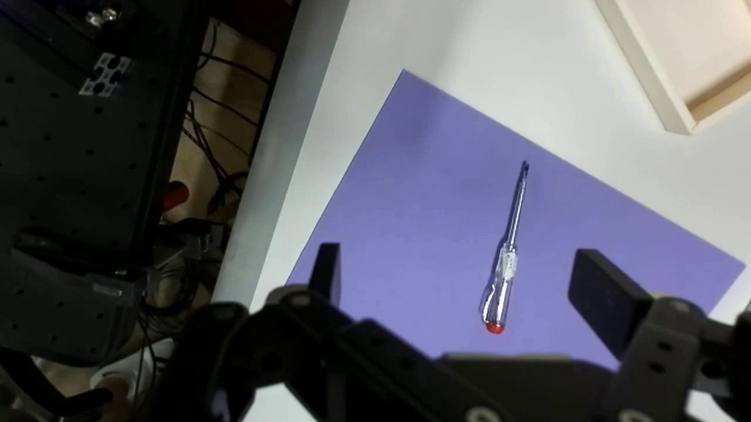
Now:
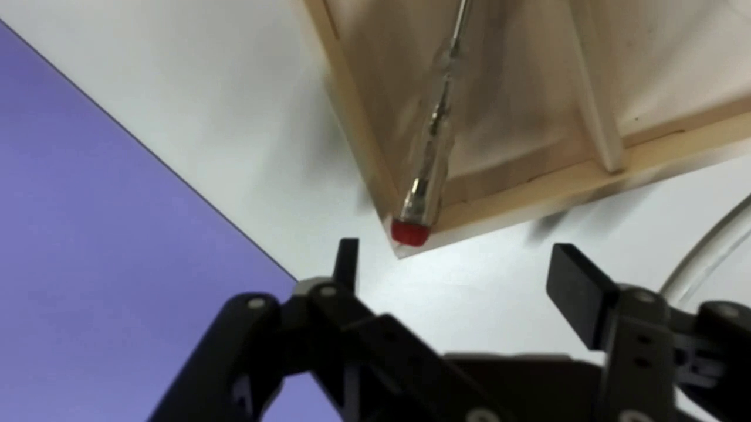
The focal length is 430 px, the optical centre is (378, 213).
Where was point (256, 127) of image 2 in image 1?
[573, 93]
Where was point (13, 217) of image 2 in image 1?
[416, 198]
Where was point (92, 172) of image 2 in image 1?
[470, 151]
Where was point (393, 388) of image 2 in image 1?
on the gripper
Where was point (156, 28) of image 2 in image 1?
[510, 51]
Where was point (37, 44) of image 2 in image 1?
[436, 81]
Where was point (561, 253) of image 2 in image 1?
on the gripper
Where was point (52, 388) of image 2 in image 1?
[442, 318]
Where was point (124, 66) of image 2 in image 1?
[491, 79]
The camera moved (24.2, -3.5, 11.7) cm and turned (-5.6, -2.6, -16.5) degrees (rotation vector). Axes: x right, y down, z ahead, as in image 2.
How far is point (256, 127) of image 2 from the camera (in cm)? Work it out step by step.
In image 1: (573, 93)
Lens distortion: small
With the camera's turn undone = (573, 93) rotated by (5.6, 2.6, 16.5) degrees = (636, 111)
Shift in x = 636 - 256 = 380 px
Pixels from centre = 636 - 378 = 258 px
Depth = (focal length * move right - pixels from centre * move ahead) / shift = (430 * 24.2 - 258 * 11.7) / 380 = (10406 - 3018.6) / 380 = 7387.4 / 380 = 19.4 cm
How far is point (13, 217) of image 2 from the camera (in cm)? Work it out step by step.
In image 1: (416, 198)
Lens distortion: small
With the camera's turn undone = (416, 198) rotated by (5.6, 2.6, 16.5) degrees = (445, 170)
Shift in x = 445 - 13 = 432 px
Pixels from centre = 445 - 378 = 67 px
Depth = (focal length * move right - pixels from centre * move ahead) / shift = (430 * 24.2 - 67 * 11.7) / 432 = (10406 - 783.9) / 432 = 9622.1 / 432 = 22.3 cm
